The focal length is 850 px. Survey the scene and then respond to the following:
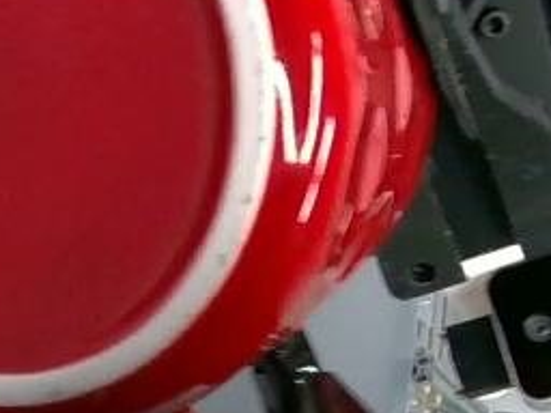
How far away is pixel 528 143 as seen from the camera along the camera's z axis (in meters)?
0.185

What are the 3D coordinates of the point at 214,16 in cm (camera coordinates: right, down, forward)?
(-0.7, -2.0, 9.0)

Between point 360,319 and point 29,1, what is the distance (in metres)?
0.787

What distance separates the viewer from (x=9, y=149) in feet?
0.311

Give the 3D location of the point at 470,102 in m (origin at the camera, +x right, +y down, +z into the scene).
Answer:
(0.038, -0.020, 0.169)

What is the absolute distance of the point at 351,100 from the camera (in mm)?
99

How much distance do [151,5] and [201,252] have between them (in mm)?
27

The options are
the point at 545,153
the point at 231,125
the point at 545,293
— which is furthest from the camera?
the point at 545,293

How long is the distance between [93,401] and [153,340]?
1.1 cm

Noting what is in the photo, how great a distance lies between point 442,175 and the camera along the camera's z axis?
0.653 ft

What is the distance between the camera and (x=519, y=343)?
24.8 centimetres

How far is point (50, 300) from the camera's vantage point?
0.095m

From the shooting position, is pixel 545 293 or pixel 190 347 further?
pixel 545 293

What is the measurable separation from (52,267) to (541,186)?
0.139 m

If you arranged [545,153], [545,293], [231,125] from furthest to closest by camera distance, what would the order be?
[545,293] > [545,153] > [231,125]

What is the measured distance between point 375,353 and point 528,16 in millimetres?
709

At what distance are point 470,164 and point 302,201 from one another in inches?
4.45

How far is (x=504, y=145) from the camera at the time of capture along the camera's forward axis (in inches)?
7.30

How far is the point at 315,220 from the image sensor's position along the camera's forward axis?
9.5 cm

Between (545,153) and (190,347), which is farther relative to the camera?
(545,153)

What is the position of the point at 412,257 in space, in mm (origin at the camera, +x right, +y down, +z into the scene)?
(35, 13, 218)

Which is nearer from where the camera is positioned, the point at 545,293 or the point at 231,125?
the point at 231,125

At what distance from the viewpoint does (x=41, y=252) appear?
0.095 m
